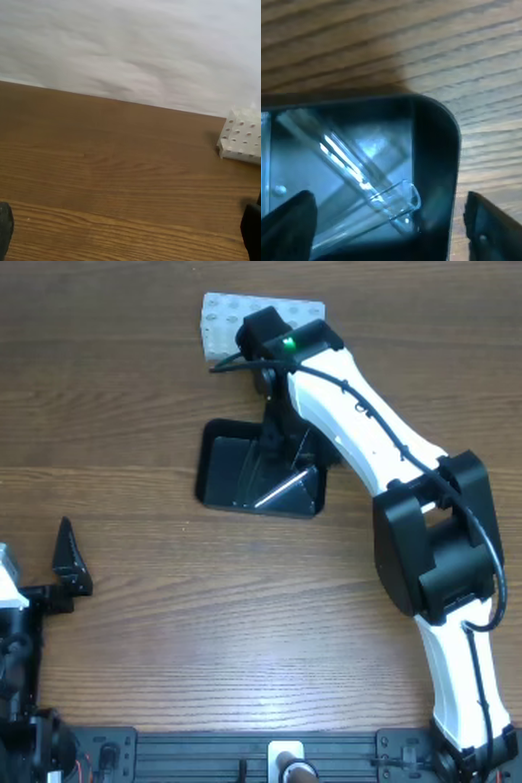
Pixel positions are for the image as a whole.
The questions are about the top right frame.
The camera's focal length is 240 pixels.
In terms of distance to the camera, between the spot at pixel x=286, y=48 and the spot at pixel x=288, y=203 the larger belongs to the spot at pixel x=286, y=48.
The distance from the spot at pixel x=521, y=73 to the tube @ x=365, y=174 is 10.5 cm.
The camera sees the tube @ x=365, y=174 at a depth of 14.0 cm.
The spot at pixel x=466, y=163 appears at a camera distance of 15.1 cm.
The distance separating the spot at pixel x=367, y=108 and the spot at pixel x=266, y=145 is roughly 5.7 cm.
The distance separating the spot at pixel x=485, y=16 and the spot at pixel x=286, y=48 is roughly 9.7 cm.
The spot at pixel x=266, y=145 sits 12.4 cm from the camera.
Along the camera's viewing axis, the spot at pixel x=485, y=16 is 11.7 cm out.
